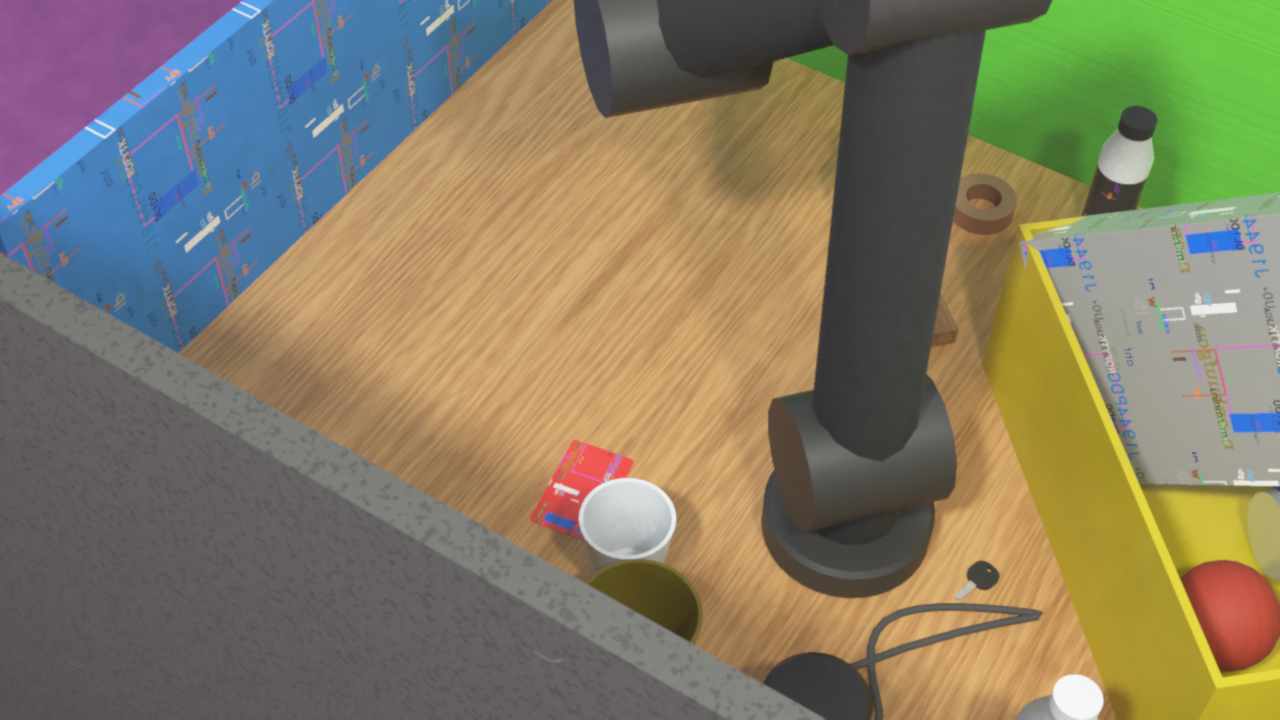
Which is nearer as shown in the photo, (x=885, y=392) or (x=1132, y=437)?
(x=885, y=392)

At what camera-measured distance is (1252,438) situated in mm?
1217

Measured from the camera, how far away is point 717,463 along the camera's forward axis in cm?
136.7

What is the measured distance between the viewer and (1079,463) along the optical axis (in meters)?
1.239

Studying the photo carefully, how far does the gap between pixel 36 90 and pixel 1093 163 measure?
2.004 meters

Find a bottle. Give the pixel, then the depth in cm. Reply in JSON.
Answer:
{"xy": [1123, 164], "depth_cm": 144.3}

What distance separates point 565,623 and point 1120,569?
64.2 cm

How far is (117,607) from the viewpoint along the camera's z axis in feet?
3.221

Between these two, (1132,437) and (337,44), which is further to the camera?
(337,44)

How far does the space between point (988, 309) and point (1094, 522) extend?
11.72 inches

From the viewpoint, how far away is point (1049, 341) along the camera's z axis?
4.165 ft

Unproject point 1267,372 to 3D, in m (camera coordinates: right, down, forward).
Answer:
(0.437, 0.009, 1.189)

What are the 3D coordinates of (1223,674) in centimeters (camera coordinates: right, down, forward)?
(42.8, 23.0, 124.9)

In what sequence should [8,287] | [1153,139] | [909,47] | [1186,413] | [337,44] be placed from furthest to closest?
[1153,139] → [337,44] → [1186,413] → [909,47] → [8,287]

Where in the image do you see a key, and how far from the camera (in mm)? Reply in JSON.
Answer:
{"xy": [979, 578], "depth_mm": 1299}

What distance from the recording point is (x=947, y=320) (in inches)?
56.78

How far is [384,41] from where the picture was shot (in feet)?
4.909

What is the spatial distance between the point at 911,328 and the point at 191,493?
1.652 ft

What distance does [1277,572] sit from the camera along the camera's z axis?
127.6 centimetres
